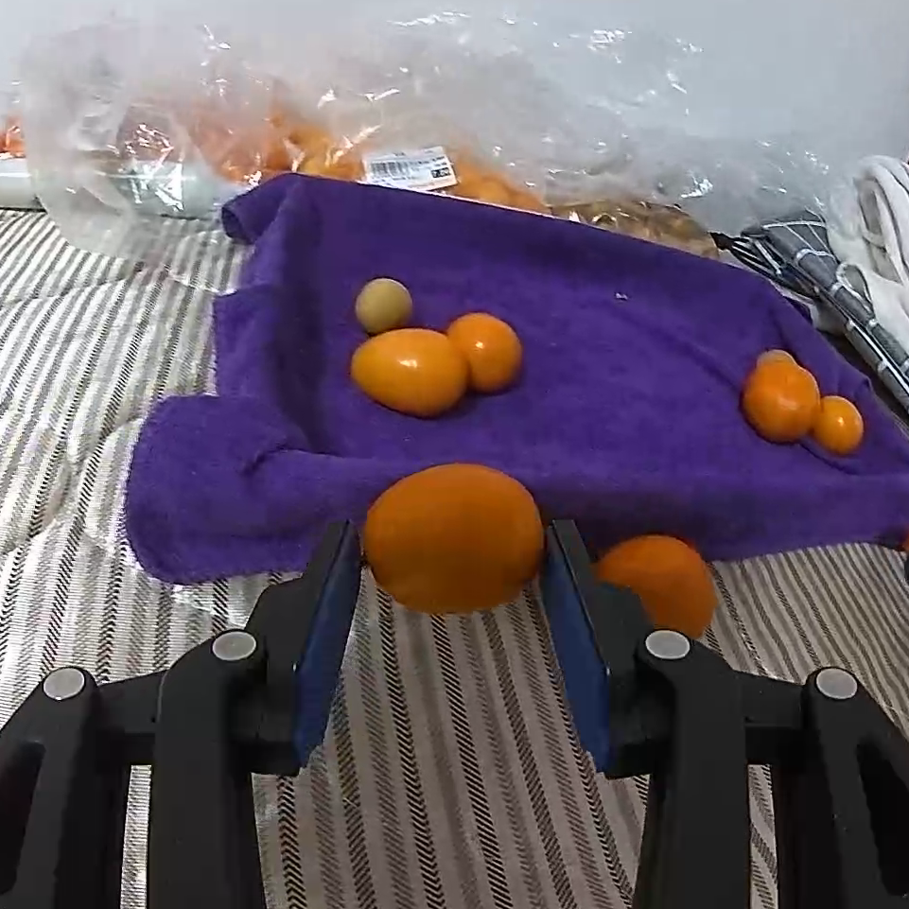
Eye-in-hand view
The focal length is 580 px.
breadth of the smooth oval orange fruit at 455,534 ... 0.035 m
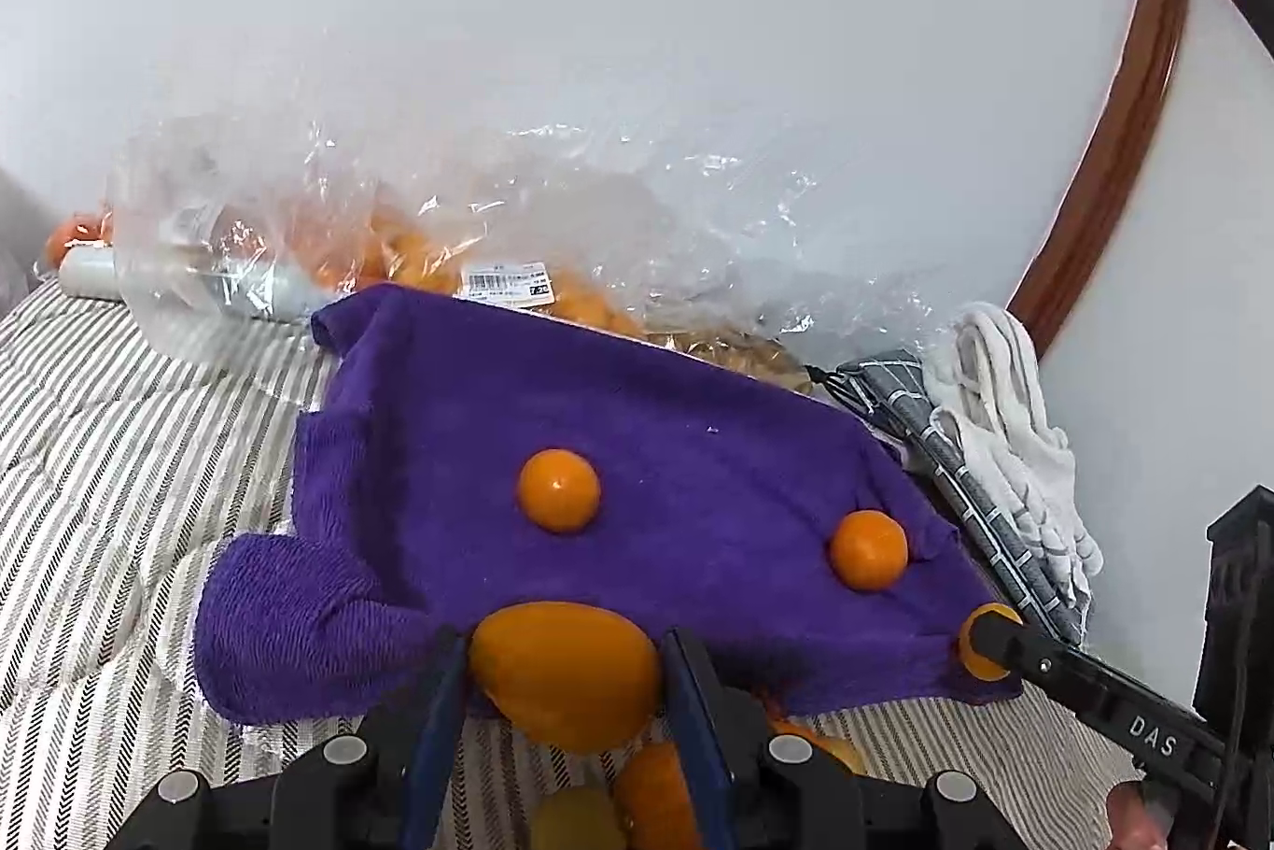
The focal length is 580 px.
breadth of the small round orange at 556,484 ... 0.032 m
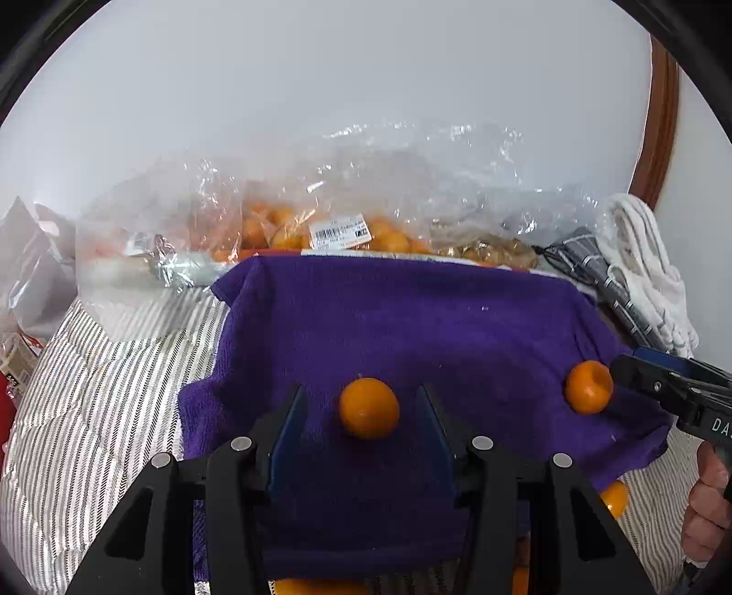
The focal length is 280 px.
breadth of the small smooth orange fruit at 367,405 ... 0.030 m
